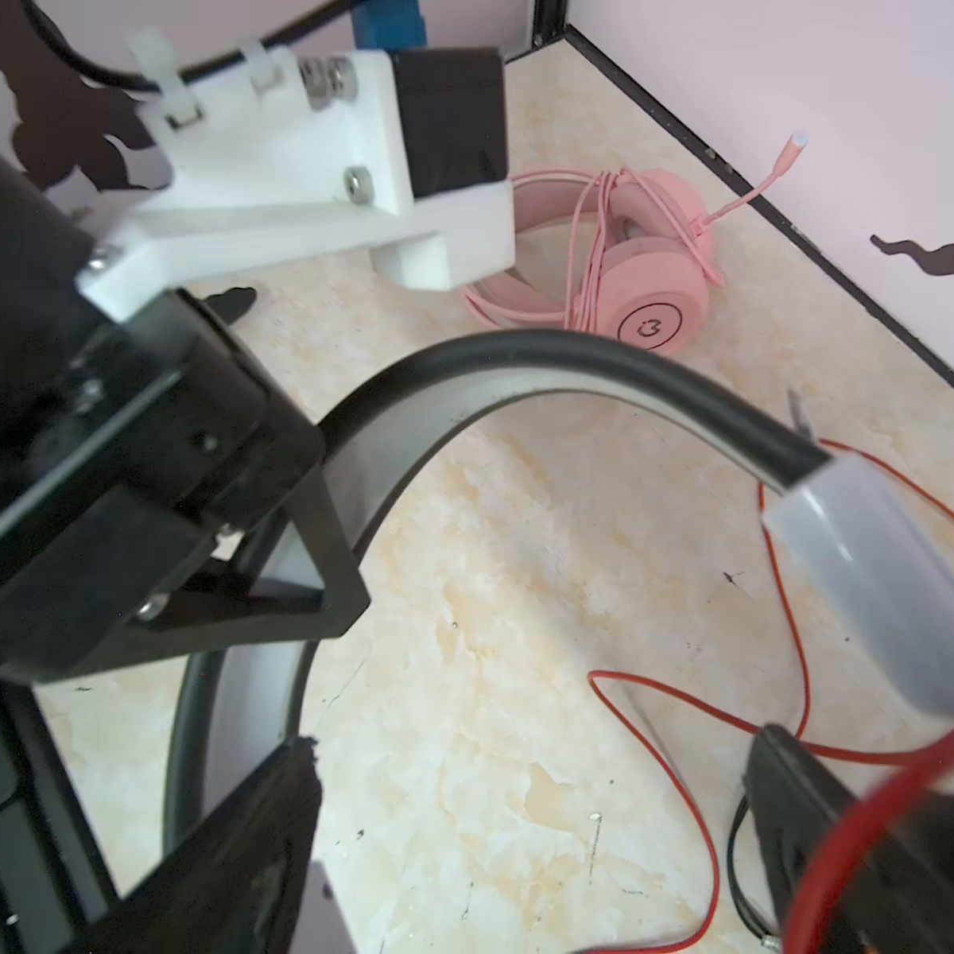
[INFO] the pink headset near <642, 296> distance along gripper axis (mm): 333
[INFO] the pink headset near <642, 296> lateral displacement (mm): 85 right
